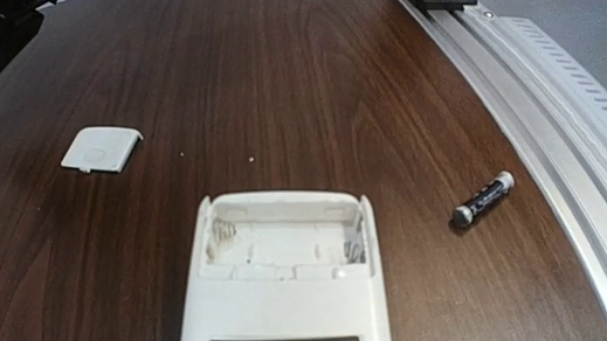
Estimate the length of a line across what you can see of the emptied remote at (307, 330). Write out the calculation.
Real size ≈ 5.2 cm
Endpoints: (181, 330), (390, 330)
Size in the image = 390 - 181 = 209 px
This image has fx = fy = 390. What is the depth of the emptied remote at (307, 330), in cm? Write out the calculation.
Depth = focal length · real size / size in the image = 390 · 5.2 / 209 = 9.7 cm
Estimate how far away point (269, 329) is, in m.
0.092
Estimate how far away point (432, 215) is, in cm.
17.9
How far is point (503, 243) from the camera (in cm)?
16.5
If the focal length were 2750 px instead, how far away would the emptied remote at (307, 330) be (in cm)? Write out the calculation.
Depth = focal length · real size / size in the image = 2750 · 5.2 / 209 = 68.4 cm
